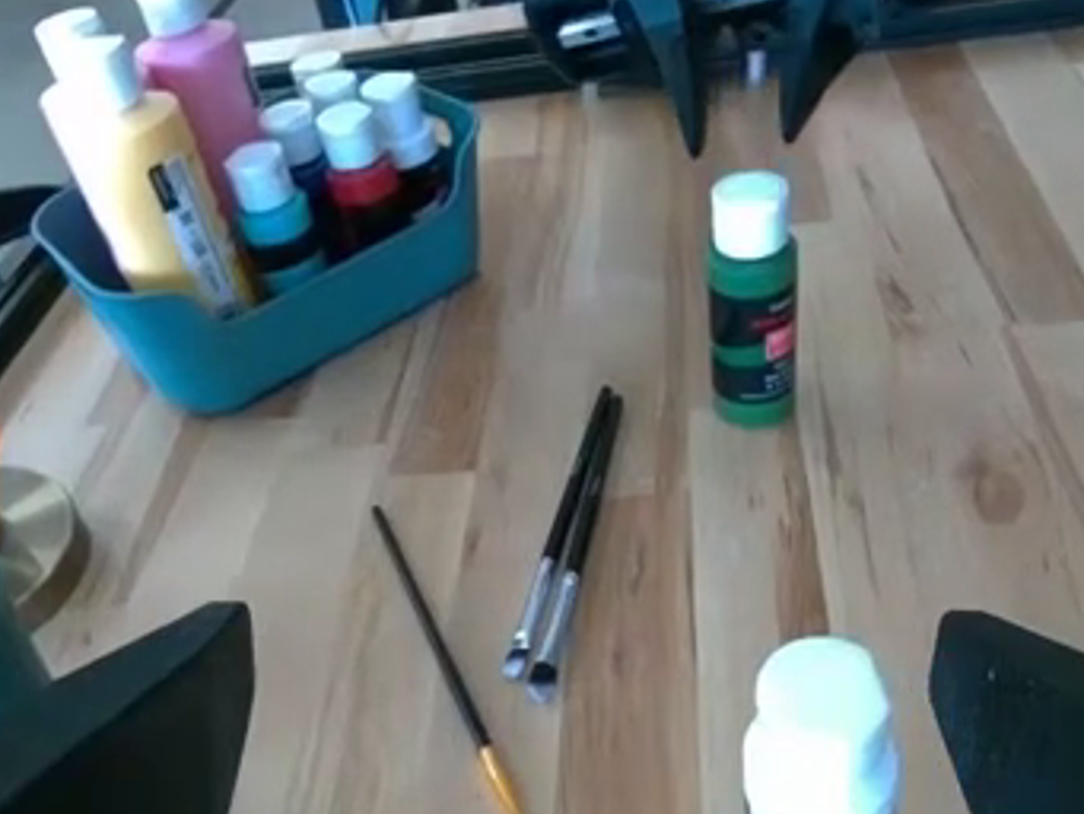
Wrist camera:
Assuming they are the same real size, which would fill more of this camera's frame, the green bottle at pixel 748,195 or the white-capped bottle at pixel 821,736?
The white-capped bottle
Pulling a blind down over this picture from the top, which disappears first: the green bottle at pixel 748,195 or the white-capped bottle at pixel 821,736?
The green bottle
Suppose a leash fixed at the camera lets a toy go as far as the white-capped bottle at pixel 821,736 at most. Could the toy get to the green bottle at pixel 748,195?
No
